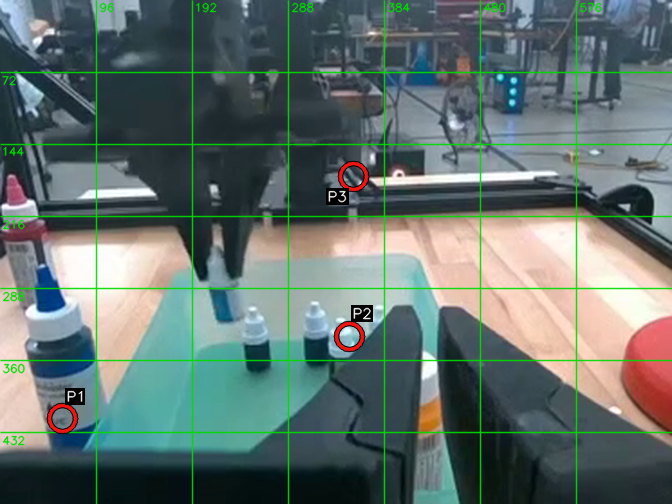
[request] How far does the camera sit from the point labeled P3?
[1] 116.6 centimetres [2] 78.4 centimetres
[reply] 2
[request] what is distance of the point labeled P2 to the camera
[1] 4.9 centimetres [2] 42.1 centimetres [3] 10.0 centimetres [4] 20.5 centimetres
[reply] 2
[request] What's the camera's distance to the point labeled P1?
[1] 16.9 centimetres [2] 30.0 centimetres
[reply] 2
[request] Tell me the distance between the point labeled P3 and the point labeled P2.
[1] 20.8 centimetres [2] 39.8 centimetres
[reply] 2
